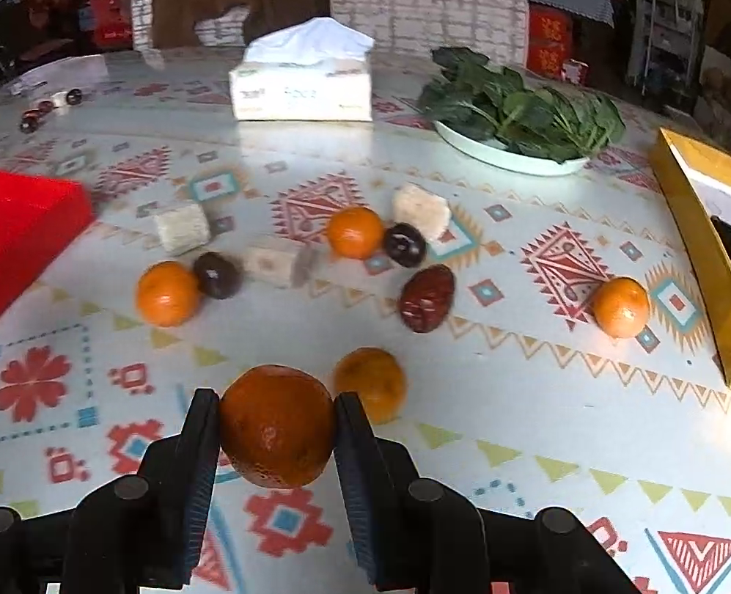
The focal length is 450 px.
By my estimate, the spot at (127,434) is 19 cm from the camera.
Measured from the camera, the spot at (393,57) is 62 cm away.
By my estimate, the spot at (572,500) is 18 cm from the camera.
The spot at (572,500) and the spot at (325,569) are 11 cm apart.
From the lens, the spot at (522,134) is about 36 cm away.
The spot at (548,373) has a depth from the camera of 23 cm.
